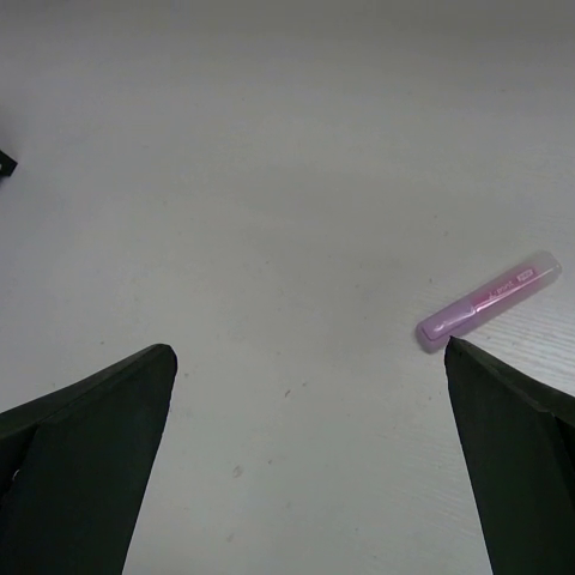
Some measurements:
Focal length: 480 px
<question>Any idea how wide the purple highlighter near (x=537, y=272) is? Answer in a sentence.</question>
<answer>From the image, the width of the purple highlighter near (x=537, y=272) is estimated at 1.0 inches.</answer>
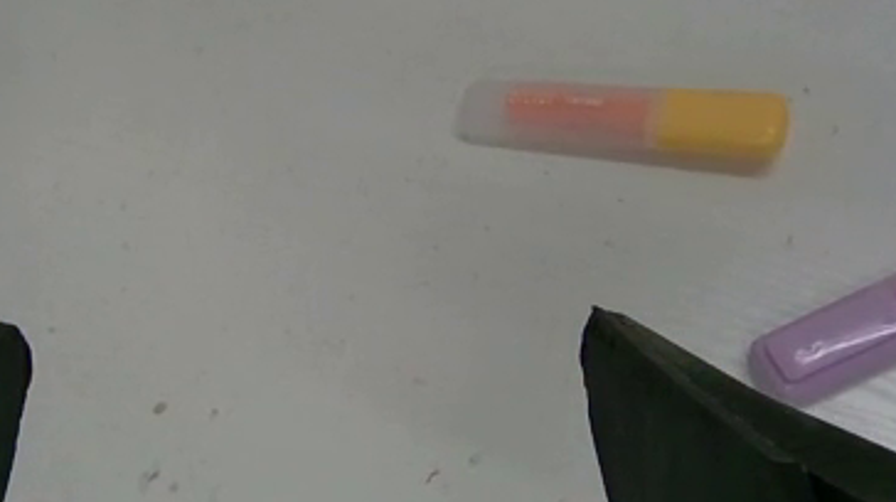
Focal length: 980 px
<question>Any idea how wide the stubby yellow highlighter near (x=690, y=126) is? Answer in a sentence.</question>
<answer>From the image, the width of the stubby yellow highlighter near (x=690, y=126) is estimated at 1.0 inches.</answer>
